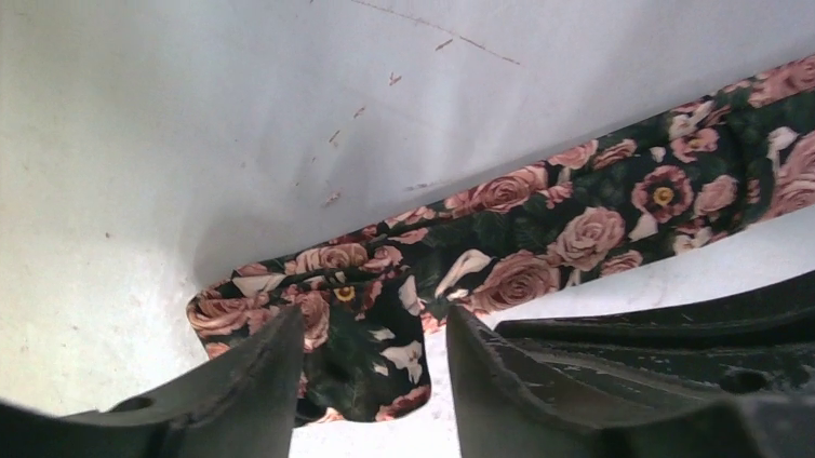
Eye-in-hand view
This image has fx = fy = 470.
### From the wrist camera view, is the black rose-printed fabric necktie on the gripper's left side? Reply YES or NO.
NO

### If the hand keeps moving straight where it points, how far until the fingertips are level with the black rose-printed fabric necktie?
61 millimeters

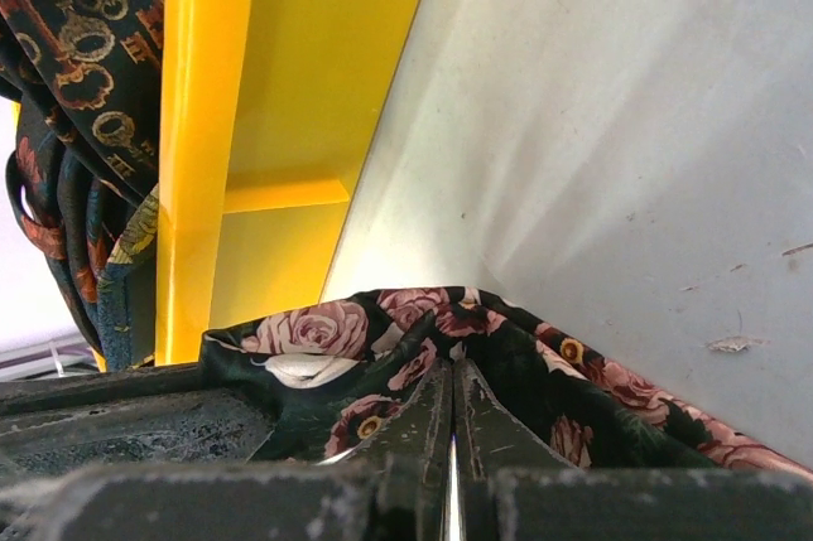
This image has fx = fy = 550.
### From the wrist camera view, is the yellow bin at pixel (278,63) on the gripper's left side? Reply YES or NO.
YES

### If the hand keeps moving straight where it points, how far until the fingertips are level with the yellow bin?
36 millimeters

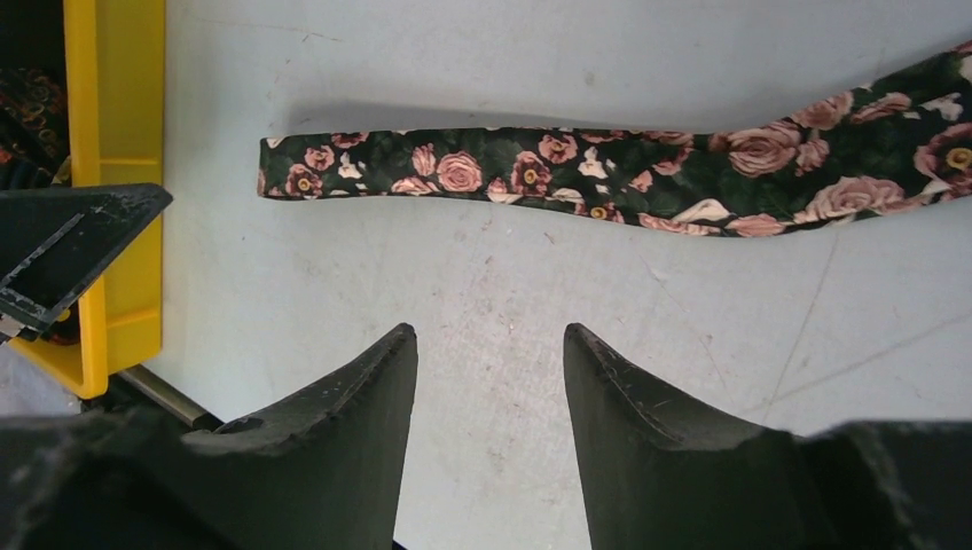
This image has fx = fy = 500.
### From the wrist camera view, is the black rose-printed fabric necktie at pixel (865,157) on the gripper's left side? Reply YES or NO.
NO

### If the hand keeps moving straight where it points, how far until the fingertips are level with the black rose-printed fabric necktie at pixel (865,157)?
68 millimeters

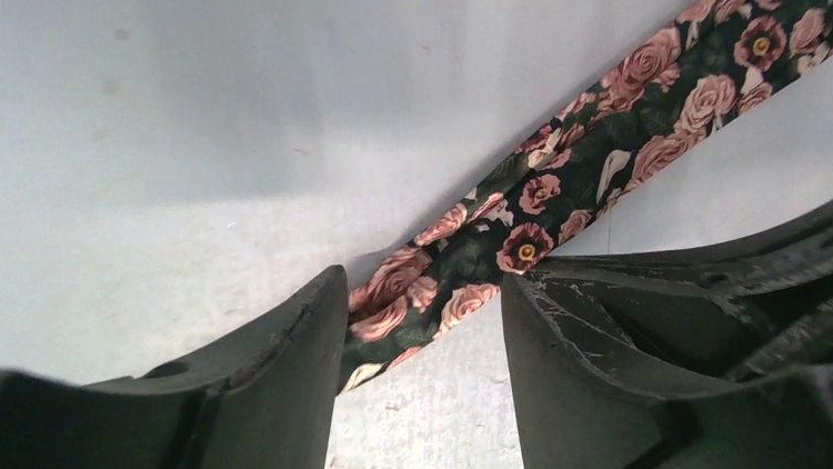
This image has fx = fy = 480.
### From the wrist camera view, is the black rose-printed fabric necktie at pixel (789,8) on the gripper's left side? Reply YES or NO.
NO

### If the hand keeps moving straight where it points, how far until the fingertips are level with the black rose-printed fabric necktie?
115 millimeters

